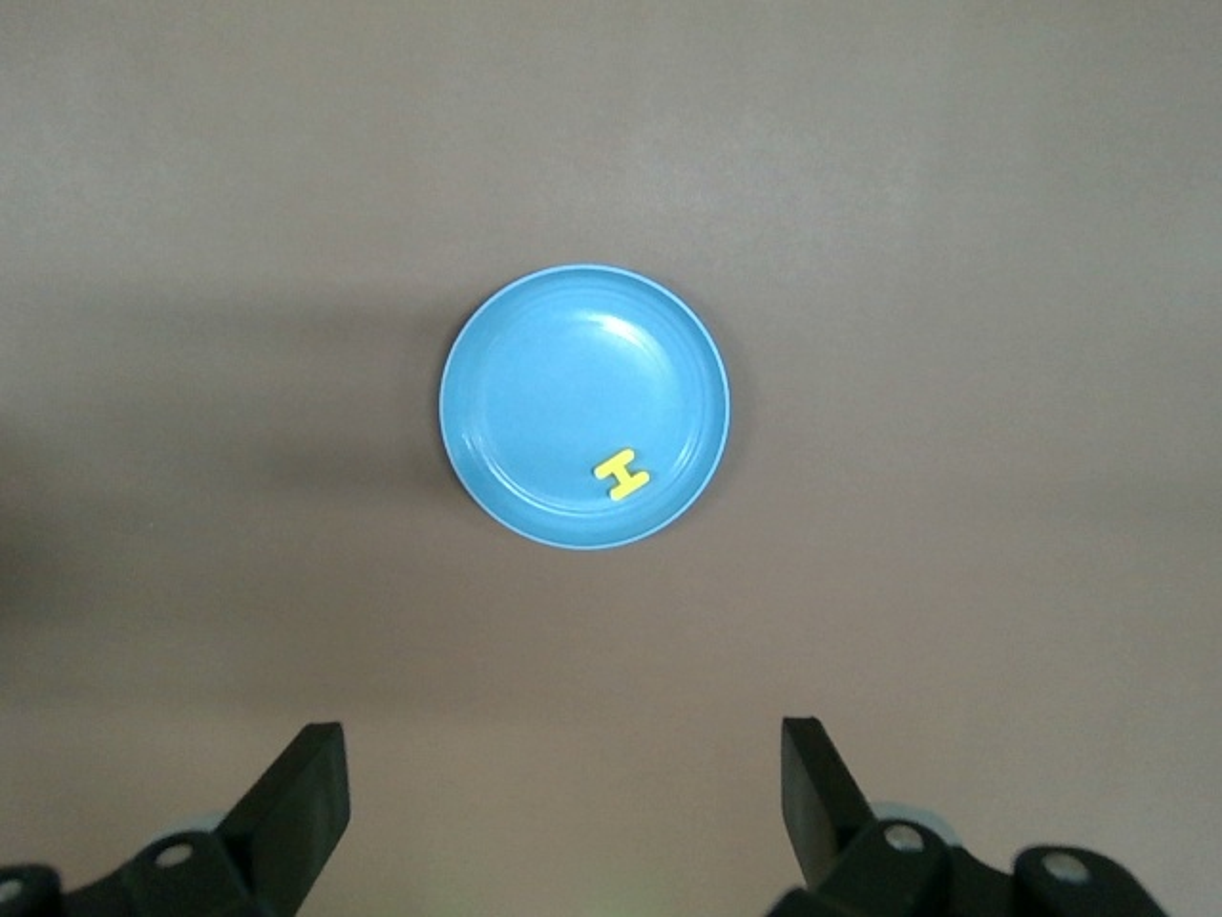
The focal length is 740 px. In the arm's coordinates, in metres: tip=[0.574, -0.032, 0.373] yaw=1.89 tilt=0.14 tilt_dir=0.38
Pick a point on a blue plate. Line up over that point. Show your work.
Blue plate: pixel (583, 383)
Spot straight below the gripper: (589, 412)
Gap right in the image ≈ -0.004 m
Gap up in the image ≈ 0.021 m
Image right, in the arm's axes = (cos(yaw), sin(yaw)) = (cos(1.89), sin(1.89)) = (-0.314, 0.949)
Image up, in the arm's axes = (-sin(yaw), cos(yaw)) = (-0.949, -0.314)
Move = gap right * image right + gap up * image up = -0.004 * (-0.314, 0.949) + 0.021 * (-0.949, -0.314) = (-0.019, -0.010) m
Goal = tip + move = (0.574, -0.032) + (-0.019, -0.010) = (0.555, -0.042) m
Length of the move = sqrt((-0.019)^2 + (-0.010)^2) = 0.021 m
Lined up to begin with (within 0.02 m)? 0.021 >= 0.02, so no
